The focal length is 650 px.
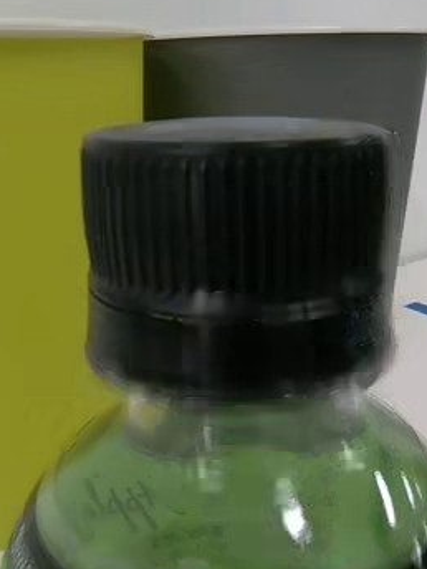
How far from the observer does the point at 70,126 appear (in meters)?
0.265

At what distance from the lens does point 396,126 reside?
37.8cm

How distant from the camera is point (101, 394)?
1.031 feet

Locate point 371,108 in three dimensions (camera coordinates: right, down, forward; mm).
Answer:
(87, -95, 360)

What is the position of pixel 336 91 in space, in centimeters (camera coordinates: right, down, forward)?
(6.5, -10.0, 34.6)

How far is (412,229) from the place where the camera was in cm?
71.8

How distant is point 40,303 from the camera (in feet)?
0.914

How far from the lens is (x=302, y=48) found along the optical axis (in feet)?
1.088

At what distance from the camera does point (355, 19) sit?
0.591 metres

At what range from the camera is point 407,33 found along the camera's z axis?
1.161ft

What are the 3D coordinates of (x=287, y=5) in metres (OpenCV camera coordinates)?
(0.061, -0.226, 0.550)

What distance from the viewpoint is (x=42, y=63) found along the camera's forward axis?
248 mm
